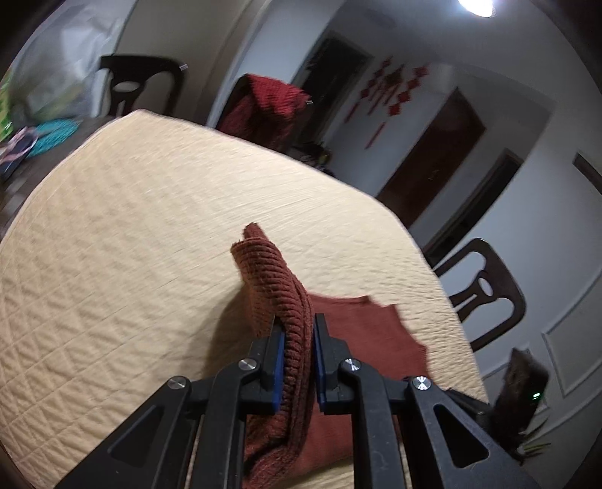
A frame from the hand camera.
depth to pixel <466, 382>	0.33 meters
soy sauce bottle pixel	soy sauce bottle not found
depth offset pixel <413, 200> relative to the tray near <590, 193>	not in frame
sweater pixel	<278, 293>
